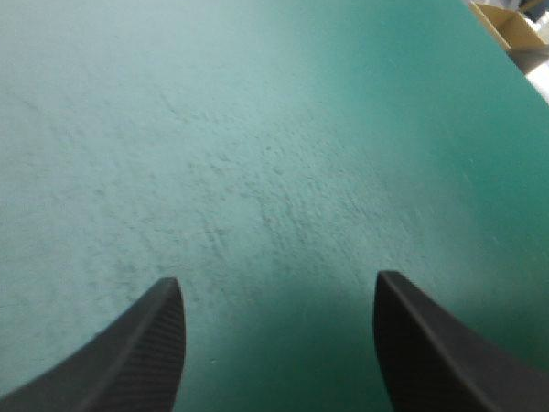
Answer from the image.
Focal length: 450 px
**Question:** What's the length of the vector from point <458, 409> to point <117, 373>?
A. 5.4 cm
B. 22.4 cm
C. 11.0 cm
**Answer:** A

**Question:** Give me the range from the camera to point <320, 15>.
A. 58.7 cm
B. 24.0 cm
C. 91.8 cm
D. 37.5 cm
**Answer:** D

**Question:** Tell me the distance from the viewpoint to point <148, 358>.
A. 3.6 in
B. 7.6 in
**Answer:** A

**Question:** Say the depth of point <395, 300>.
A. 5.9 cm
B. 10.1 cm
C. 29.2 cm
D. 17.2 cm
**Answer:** B

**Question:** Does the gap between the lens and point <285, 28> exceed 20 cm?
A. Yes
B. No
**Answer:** A

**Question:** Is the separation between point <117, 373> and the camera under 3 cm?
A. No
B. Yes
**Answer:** A

